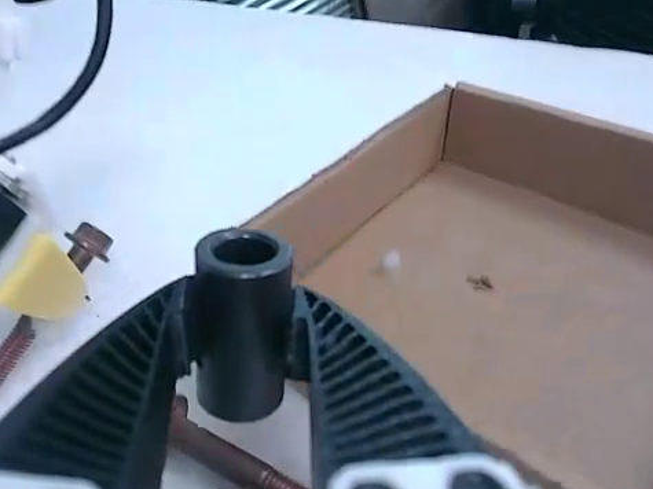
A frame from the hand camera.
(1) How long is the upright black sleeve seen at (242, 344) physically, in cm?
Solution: roughly 3.8 cm
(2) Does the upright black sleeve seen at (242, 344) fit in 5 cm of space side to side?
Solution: yes
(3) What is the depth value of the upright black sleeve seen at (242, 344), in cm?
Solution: roughly 11.8 cm
